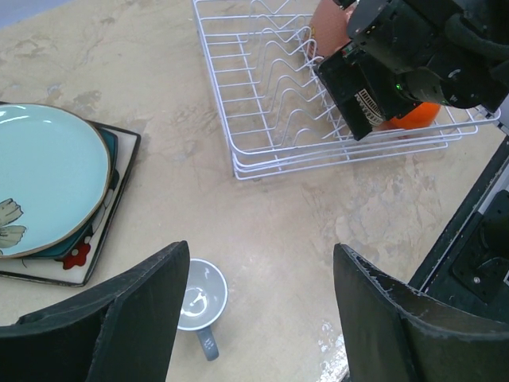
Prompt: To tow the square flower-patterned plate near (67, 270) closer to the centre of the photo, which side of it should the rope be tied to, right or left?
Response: right

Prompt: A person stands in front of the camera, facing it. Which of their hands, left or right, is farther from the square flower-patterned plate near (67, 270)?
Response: left

